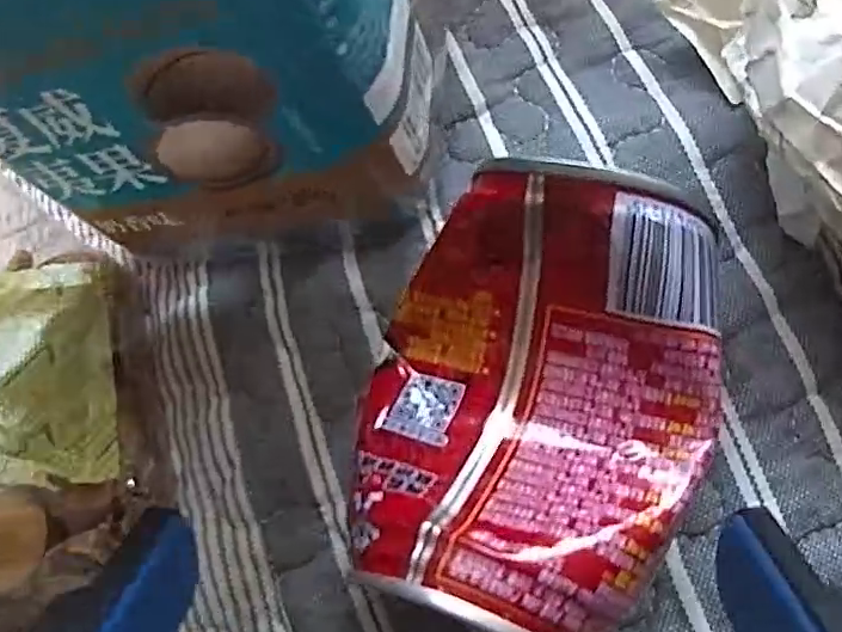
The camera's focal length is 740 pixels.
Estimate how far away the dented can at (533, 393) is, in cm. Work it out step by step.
Actual size ≈ 5.8 cm
Opposite edges: (387, 337), (712, 461)
Apparent size = √((712 - 387)² + (461 - 337)²) = 348 px
Depth = focal length · actual size / apparent size = 740 · 5.8 / 348 = 12.3 cm
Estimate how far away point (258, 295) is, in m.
0.18
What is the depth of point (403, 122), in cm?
14.6
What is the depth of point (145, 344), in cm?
17.7
